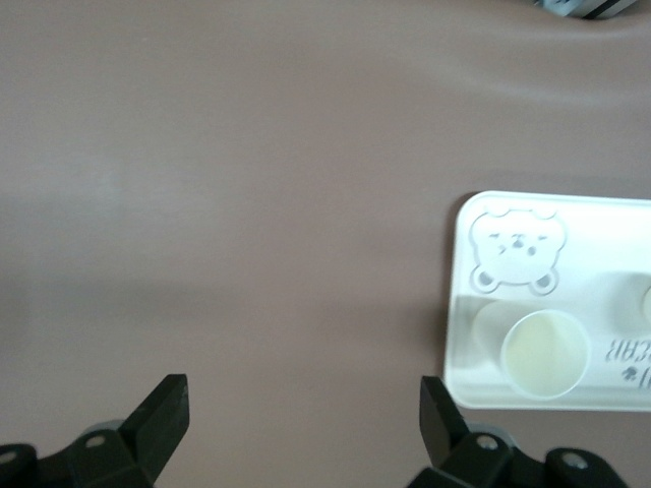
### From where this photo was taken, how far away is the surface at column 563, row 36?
about 38.8 cm

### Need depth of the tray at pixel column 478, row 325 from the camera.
about 38.7 cm

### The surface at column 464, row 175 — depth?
about 39.3 cm

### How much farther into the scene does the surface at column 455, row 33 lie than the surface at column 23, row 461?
about 28.6 cm

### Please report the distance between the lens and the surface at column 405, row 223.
about 39.3 cm

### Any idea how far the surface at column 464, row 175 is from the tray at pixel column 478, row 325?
about 15.0 cm

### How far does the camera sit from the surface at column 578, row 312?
about 40.8 cm

